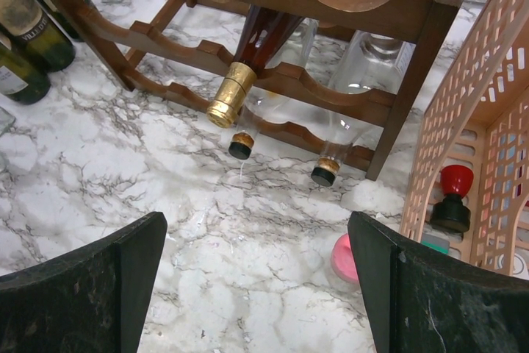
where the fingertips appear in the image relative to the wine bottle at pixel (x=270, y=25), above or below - Below
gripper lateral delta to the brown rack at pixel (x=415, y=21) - Right 10 centimeters
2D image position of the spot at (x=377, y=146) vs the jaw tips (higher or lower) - Higher
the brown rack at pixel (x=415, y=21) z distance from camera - 20 centimeters
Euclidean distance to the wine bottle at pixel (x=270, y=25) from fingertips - 25 centimeters
